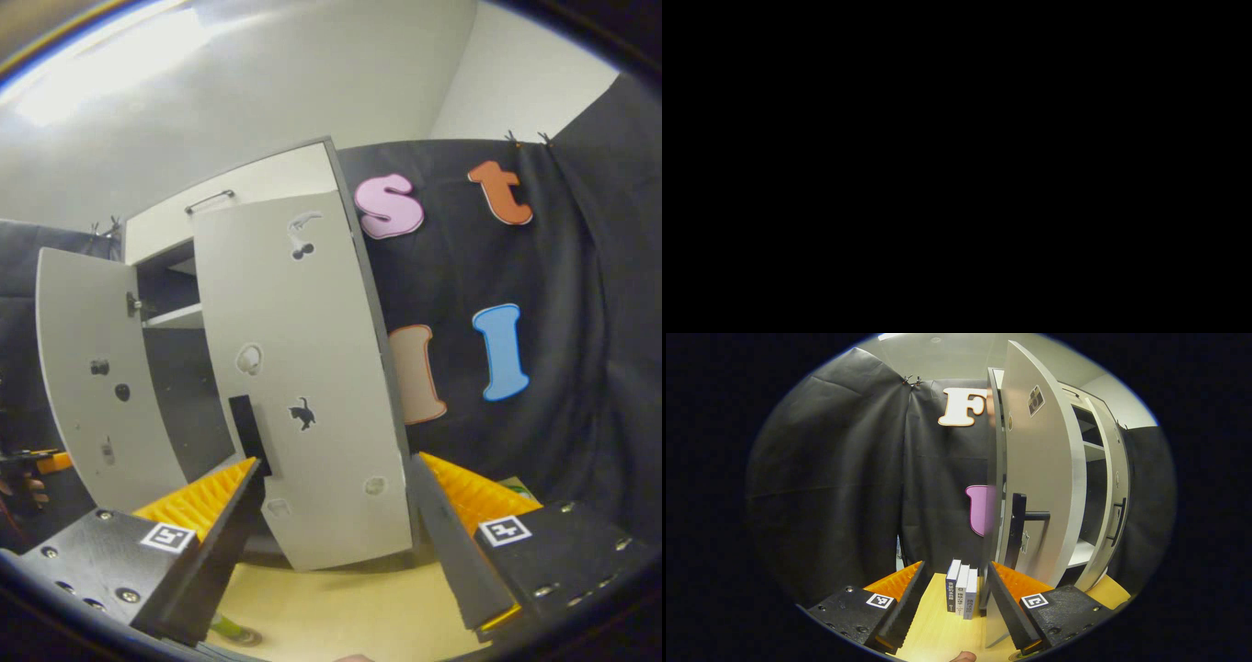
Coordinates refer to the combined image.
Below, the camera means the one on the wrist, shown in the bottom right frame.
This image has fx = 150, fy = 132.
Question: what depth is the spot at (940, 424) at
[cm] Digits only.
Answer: 65.4

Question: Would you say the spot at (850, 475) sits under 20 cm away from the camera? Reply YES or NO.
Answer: NO

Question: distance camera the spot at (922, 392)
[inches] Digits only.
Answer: 24.7

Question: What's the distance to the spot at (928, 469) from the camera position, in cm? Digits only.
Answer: 69.0

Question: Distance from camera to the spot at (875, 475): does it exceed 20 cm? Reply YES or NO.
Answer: YES

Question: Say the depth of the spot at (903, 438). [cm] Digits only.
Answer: 61.4

